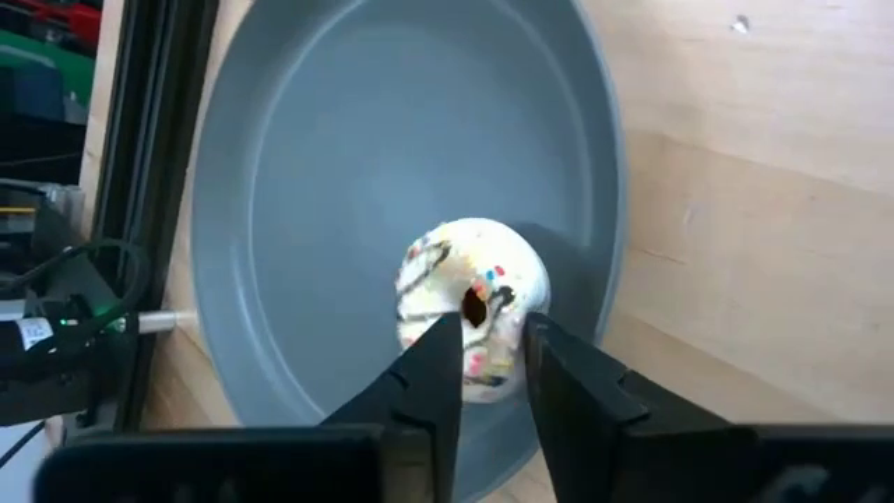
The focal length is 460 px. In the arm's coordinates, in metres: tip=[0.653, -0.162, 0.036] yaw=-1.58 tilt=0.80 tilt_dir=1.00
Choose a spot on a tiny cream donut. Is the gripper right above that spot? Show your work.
Tiny cream donut: pixel (470, 302)
Where the gripper would land: (501, 332)
Error right in the picture ≈ -0.007 m
Error up in the picture ≈ 0.007 m
Picture right, in the arm's axes = (cos(yaw), sin(yaw)) = (cos(-1.58), sin(-1.58)) = (-0.009, -1.000)
Picture up, in the arm's axes = (-sin(yaw), cos(yaw)) = (1.000, -0.009)
Move = error right × picture right + error up × picture up = -0.007 × (-0.009, -1.000) + 0.007 × (1.000, -0.009) = (0.007, 0.007) m
New position = tip + move = (0.653, -0.162) + (0.007, 0.007) = (0.660, -0.155) m
Length of the move = √(0.007² + 0.007²) = 0.010 m
Lined up (within 0.02 m)? 0.010 < 0.02, so yes
